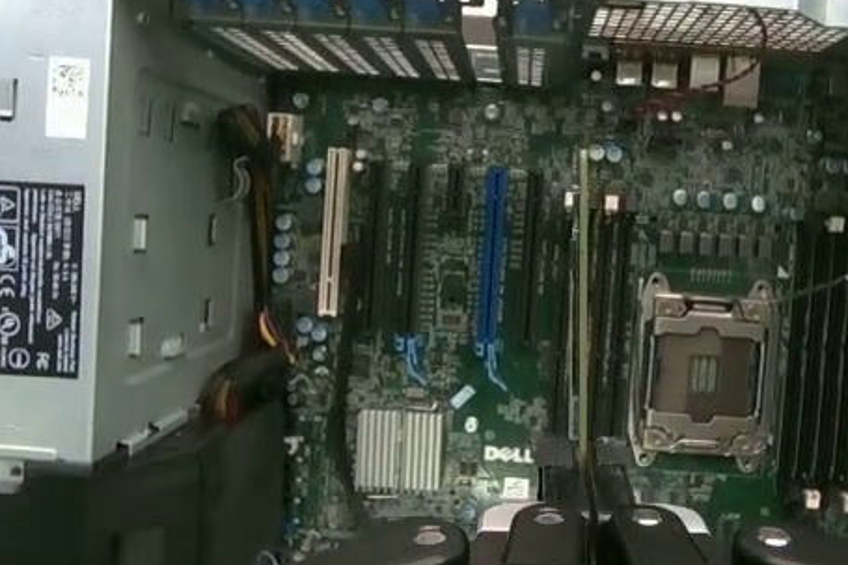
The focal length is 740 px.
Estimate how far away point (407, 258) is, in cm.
38.5
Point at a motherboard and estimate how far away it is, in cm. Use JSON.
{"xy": [608, 194], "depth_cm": 37.2}
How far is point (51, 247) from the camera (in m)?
0.24
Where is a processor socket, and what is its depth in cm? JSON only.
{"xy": [709, 349], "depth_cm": 38.6}
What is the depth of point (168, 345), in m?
0.29
